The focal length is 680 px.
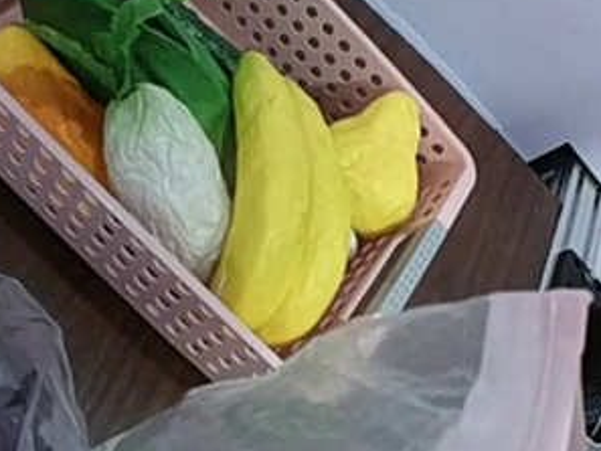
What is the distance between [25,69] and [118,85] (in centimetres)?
5.5

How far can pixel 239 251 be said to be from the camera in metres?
0.317

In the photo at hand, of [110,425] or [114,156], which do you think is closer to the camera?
[114,156]

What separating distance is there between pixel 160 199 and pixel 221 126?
0.063m

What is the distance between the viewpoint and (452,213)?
0.401 metres

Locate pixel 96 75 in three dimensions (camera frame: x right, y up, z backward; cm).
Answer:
(-9.3, 7.0, -29.9)

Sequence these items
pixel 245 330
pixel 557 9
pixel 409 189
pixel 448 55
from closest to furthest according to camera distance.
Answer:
pixel 245 330 → pixel 409 189 → pixel 557 9 → pixel 448 55

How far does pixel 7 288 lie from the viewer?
0.323 m

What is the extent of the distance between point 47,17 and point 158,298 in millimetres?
155

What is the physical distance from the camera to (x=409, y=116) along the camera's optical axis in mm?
406

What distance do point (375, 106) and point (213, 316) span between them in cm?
17.4

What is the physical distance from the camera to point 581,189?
25.93 inches

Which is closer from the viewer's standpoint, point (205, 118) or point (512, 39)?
point (205, 118)

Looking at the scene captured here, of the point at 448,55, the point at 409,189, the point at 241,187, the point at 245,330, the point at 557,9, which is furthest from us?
the point at 448,55

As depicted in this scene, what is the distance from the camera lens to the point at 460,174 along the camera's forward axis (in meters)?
0.420

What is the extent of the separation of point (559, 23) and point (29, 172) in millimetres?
471

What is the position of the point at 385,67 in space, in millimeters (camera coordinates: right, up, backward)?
(53, 99, -417)

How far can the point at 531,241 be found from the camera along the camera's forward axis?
0.578 m

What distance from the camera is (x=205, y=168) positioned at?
1.041 ft

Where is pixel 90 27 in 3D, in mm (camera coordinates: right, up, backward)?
(-100, 97, -310)

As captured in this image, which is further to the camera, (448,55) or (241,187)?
(448,55)

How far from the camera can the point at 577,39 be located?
57.3cm

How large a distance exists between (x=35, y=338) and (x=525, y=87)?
0.512 m
